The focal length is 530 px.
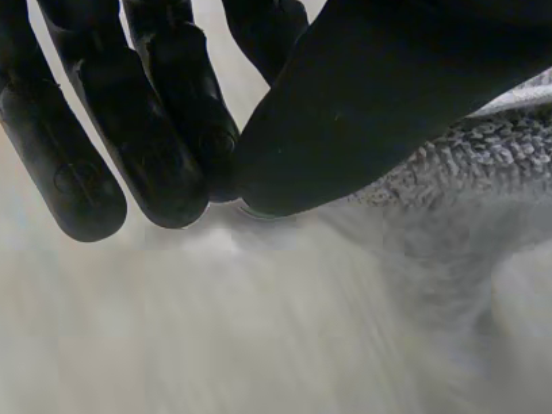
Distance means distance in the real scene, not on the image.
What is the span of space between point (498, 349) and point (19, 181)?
1.928 ft

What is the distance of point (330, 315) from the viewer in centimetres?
61.0

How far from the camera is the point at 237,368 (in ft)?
1.91

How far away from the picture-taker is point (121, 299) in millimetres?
579

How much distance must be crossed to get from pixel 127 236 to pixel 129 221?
0.02 metres

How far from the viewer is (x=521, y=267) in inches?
25.79

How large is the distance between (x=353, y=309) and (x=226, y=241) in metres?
0.17

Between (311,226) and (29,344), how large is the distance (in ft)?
1.13

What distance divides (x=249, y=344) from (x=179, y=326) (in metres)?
0.08

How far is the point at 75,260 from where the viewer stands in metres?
0.58

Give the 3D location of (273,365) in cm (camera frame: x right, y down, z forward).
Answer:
(-0.3, 17.8, 58.8)

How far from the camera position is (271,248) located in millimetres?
617

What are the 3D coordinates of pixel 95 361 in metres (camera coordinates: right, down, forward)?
(-0.198, 0.170, 0.561)

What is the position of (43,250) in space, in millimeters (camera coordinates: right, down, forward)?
(-262, 49, 578)

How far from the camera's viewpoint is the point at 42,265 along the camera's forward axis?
22.62 inches

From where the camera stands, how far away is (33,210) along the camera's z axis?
1.923 ft

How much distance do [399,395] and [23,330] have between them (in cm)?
42.6

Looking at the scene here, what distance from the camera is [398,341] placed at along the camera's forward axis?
61.5 centimetres
